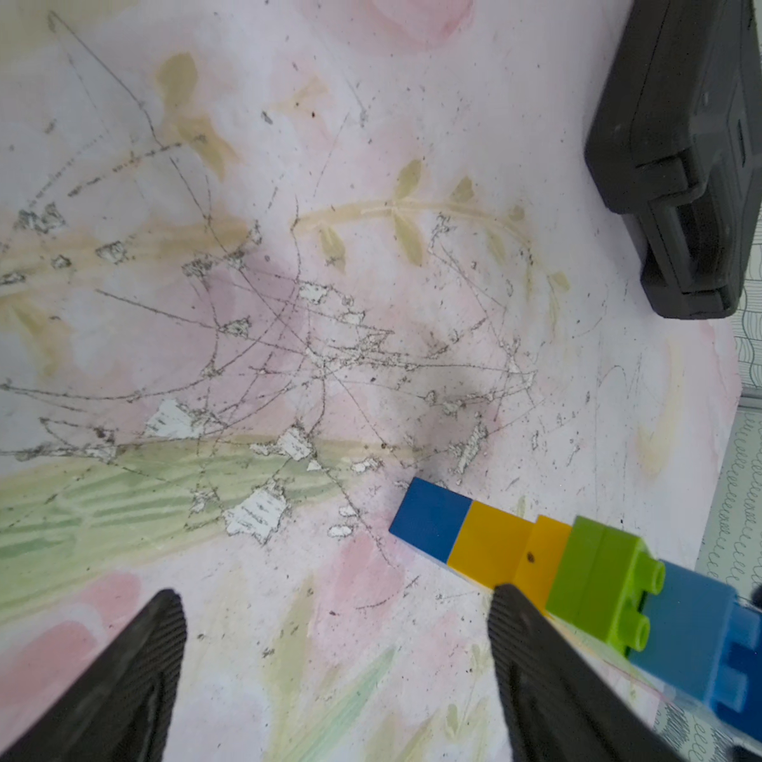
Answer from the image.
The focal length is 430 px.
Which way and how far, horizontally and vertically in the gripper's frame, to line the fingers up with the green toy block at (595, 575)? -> In the gripper's own frame, pointing the fingers straight at the green toy block at (595, 575) calls for a shift of 81 mm to the right and 25 mm down.
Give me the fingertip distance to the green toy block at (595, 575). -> The green toy block at (595, 575) is located 90 mm from the end effector's fingertips.
